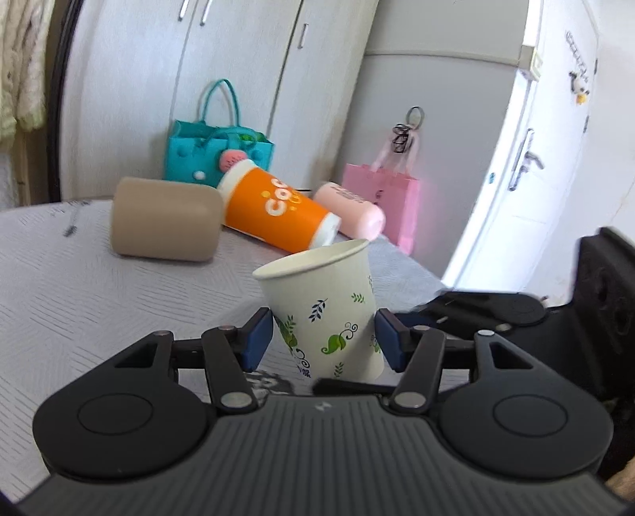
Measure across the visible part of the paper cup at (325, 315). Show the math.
Real size ≈ 5.3 cm
Opposite edges: (276, 321), (375, 309)
Size in pixels = √((375 − 276)² + (321 − 309)²) = 100 px
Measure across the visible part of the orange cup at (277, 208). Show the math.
Real size ≈ 6.9 cm
Opposite edges: (259, 239), (291, 188)
Size in pixels = √((291 − 259)² + (239 − 188)²) = 60 px
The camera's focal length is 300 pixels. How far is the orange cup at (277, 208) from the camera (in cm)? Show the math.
Distance from the camera = focal length × real size / size in pixels = 300 × 6.9 / 60 = 34.5 cm
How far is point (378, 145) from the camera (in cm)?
107.4
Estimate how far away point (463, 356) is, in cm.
9.5
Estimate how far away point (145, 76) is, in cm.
63.0
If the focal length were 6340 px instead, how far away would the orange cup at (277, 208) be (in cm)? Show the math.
Distance from the camera = focal length × real size / size in pixels = 6340 × 6.9 / 60 = 729.1 cm
